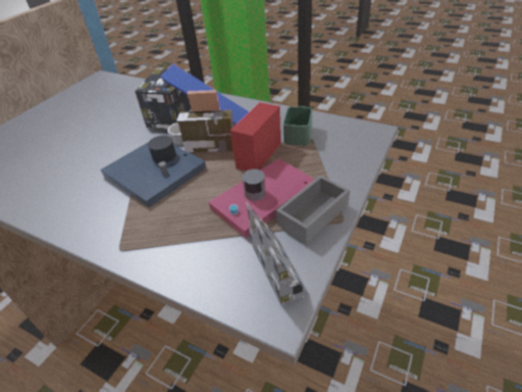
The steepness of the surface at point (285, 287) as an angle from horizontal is 90 degrees.
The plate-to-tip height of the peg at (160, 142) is 3.6 cm.
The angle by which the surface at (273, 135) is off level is 90 degrees.
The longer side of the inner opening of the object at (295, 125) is 7.7 cm.
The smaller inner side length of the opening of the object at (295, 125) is 5.3 cm.
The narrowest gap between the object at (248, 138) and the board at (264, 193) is 1.2 cm.
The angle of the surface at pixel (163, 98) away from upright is 0 degrees.
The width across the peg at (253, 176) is 4.0 cm.
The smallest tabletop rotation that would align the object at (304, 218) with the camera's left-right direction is 46 degrees.
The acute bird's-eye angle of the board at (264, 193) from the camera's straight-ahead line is 51 degrees.
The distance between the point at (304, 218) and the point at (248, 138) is 18.9 cm.
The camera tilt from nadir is 48 degrees.
